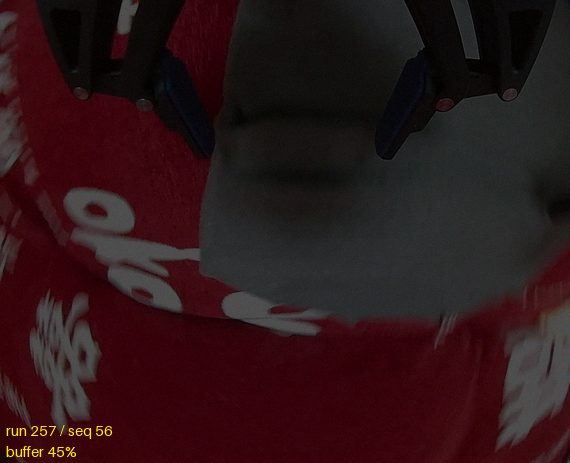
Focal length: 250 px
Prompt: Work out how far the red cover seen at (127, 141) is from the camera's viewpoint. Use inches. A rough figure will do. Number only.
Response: 6

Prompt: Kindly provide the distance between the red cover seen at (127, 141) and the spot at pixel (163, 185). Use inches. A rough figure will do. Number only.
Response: 2

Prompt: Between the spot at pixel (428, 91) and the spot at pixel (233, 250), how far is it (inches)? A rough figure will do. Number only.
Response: 7

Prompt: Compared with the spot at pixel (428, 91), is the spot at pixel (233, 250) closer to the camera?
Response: Nope

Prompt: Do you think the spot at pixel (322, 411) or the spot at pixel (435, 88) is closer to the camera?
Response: spot at pixel (435, 88)

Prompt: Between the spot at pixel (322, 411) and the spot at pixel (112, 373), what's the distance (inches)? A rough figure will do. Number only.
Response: 11

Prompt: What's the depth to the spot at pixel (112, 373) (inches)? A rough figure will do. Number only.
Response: 9

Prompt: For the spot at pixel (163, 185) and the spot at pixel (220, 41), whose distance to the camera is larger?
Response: spot at pixel (163, 185)

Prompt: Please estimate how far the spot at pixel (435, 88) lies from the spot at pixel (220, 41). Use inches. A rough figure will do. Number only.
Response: 5

